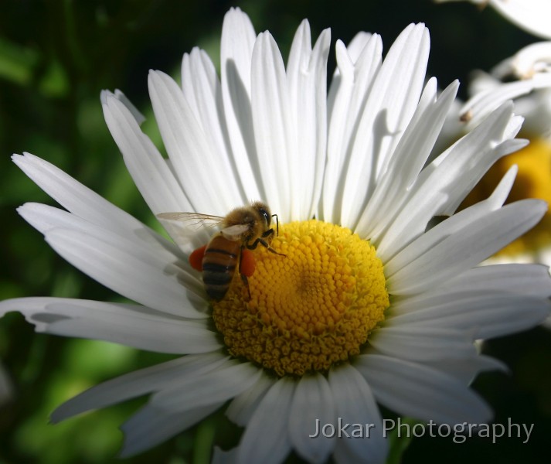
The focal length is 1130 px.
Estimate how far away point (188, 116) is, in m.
0.134
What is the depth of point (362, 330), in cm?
12.5
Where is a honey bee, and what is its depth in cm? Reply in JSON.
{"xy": [229, 244], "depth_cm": 12.9}
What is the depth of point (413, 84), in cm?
13.1
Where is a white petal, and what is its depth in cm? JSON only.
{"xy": [385, 116], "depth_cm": 13.3}
